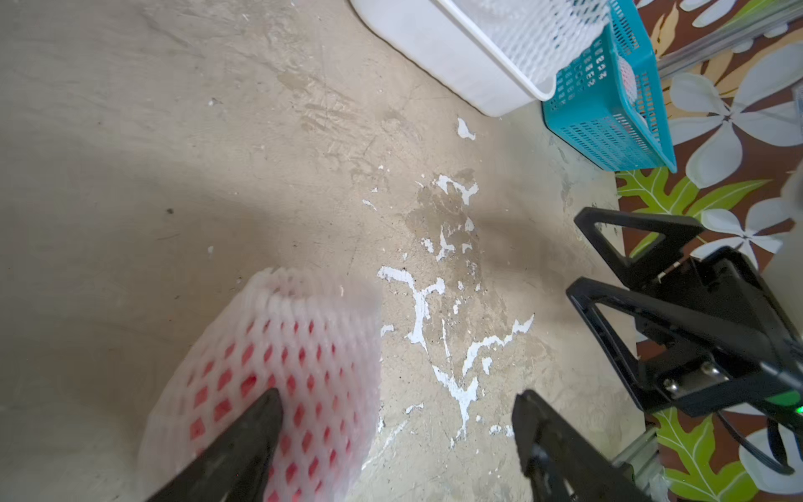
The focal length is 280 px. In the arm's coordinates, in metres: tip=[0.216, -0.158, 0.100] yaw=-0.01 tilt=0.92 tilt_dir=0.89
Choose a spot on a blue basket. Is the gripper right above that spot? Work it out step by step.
Blue basket: at (589, 113)
Spot straight below the gripper: (300, 365)
Offset right in the image ≈ 0.351 m
Offset up in the image ≈ 0.275 m
Image right, in the arm's axes = (cos(yaw), sin(yaw)) = (cos(-0.01), sin(-0.01)) = (1.000, -0.010)
Image up, in the arm's axes = (-sin(yaw), cos(yaw)) = (0.010, 1.000)
Move = offset right · image right + offset up · image up = 0.351 · (1.000, -0.010) + 0.275 · (0.010, 1.000) = (0.354, 0.271) m
Goal = tip + move = (0.216, -0.158) + (0.354, 0.271) = (0.570, 0.113) m
Length of the move = √(0.354² + 0.271²) = 0.446 m
Lined up (within 0.02 m)? 0.446 ≥ 0.02, so no
